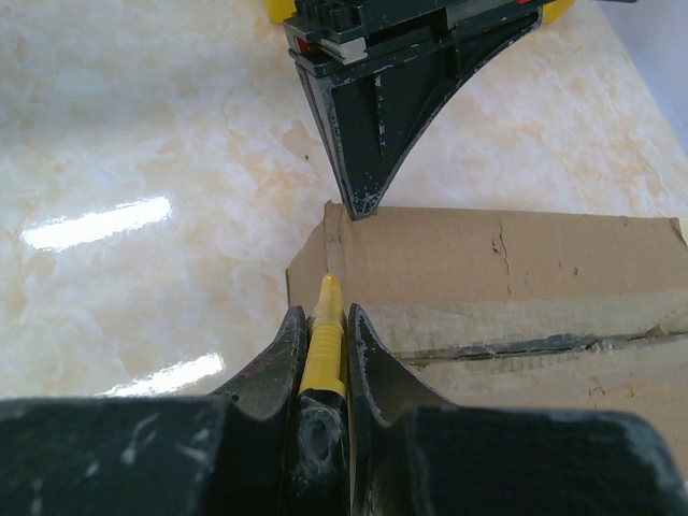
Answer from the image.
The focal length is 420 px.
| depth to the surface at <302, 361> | 0.099 metres |
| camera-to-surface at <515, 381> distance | 0.225 metres |
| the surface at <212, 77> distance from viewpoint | 0.341 metres |
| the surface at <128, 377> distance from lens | 0.264 metres |
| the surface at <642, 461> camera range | 0.033 metres |
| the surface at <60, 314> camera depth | 0.263 metres |
